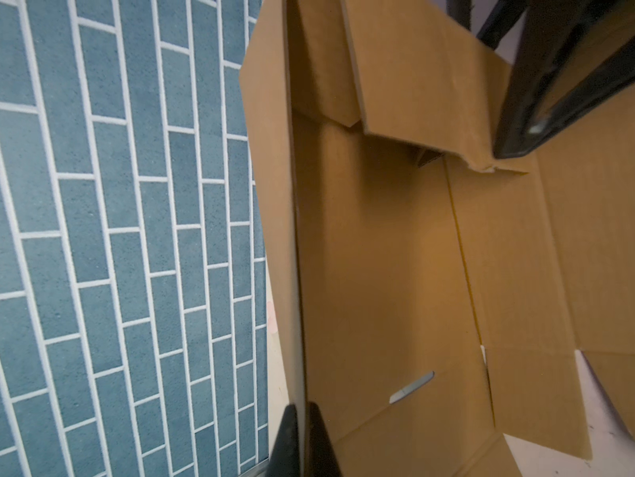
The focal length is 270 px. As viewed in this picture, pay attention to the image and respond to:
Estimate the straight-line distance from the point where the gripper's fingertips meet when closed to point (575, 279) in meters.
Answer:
0.165

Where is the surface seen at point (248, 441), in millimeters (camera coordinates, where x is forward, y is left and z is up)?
(518, 142, -390)

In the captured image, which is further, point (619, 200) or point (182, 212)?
point (182, 212)

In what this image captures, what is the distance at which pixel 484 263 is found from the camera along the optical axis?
0.188m

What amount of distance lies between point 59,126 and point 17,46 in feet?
0.252

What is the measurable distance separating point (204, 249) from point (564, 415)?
423 mm

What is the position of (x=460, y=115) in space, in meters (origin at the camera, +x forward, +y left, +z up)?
(0.107, -0.053, 0.043)

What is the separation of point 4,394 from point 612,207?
576mm

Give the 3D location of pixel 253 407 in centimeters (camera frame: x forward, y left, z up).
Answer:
(51.0, 12.9, -31.7)

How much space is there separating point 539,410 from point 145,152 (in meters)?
0.473

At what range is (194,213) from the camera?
0.403m

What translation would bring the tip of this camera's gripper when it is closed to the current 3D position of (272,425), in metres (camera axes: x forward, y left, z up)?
(0.431, 0.087, -0.302)

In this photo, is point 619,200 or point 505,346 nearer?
point 619,200

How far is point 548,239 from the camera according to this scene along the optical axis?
16.0 cm

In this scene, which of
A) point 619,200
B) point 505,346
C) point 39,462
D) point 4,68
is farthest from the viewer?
point 39,462

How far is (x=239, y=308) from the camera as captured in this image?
46.5cm

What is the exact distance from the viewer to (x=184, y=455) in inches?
17.38

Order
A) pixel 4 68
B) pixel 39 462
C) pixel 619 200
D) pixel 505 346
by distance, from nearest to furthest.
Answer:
pixel 619 200 → pixel 505 346 → pixel 4 68 → pixel 39 462

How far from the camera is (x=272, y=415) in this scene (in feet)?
1.692

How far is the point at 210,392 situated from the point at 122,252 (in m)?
0.272

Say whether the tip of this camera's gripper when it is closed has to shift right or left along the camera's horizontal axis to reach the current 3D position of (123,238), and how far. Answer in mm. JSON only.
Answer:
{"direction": "left", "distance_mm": 258}

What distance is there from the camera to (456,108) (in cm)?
10.5

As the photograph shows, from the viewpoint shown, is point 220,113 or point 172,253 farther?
point 220,113

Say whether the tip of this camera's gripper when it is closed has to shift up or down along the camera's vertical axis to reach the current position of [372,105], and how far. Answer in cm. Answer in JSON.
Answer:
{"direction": "up", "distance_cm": 9.1}

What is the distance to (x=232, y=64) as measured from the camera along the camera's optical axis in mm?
416

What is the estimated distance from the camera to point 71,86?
0.309 metres

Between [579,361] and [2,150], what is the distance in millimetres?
529
